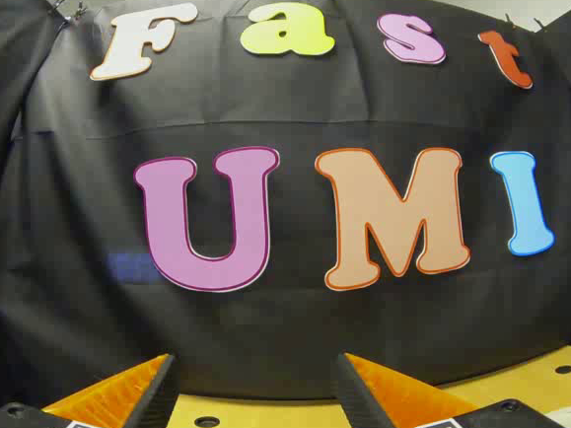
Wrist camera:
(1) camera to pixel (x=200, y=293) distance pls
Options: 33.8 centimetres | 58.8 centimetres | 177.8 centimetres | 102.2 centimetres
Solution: 58.8 centimetres
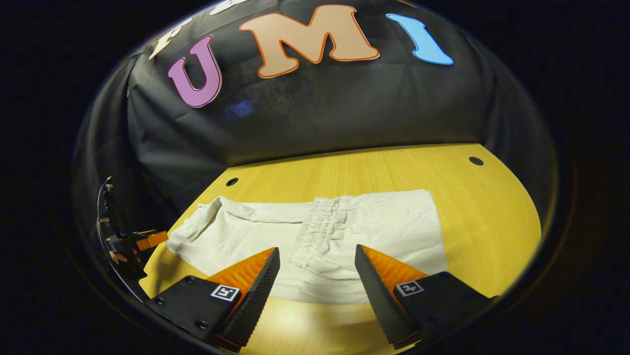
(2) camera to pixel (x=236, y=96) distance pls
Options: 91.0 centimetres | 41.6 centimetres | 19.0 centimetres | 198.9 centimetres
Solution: 41.6 centimetres
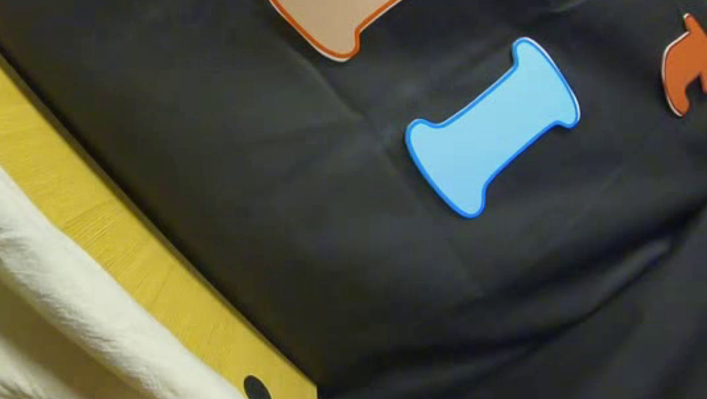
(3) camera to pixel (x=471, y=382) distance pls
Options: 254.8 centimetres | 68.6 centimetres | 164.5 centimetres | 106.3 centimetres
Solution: 68.6 centimetres
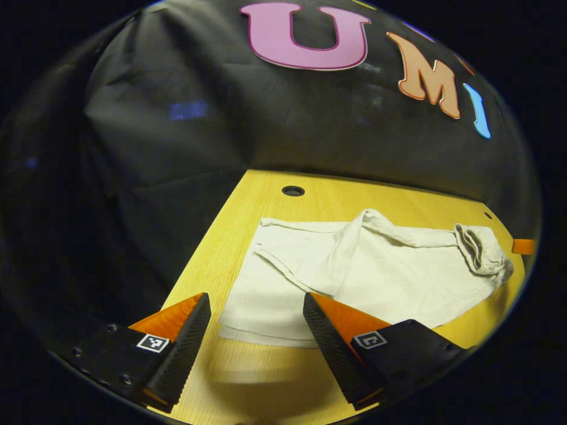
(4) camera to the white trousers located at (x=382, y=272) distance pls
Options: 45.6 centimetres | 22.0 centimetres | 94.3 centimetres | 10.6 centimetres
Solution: 22.0 centimetres
